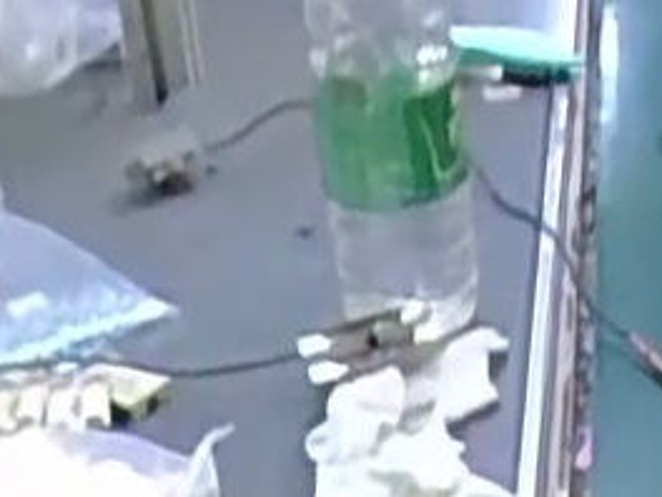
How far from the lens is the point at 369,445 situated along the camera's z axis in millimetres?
632

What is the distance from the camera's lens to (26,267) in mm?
833

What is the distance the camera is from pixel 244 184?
88.6 centimetres

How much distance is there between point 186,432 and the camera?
0.709 m

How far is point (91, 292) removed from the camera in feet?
2.574

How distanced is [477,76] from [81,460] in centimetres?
46.2

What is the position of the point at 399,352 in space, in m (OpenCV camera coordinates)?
(0.029, 0.044, 0.698)

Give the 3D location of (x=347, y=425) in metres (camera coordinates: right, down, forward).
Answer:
(0.006, 0.069, 0.647)

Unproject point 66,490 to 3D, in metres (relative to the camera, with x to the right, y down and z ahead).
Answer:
(-0.091, 0.084, 0.570)

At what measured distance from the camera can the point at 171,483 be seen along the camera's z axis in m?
0.575

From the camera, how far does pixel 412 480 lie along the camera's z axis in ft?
2.020

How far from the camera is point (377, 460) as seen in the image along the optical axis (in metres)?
0.623

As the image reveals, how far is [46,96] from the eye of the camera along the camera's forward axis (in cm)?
106.7

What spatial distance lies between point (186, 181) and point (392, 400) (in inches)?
11.28

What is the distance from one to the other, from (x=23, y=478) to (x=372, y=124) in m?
0.206
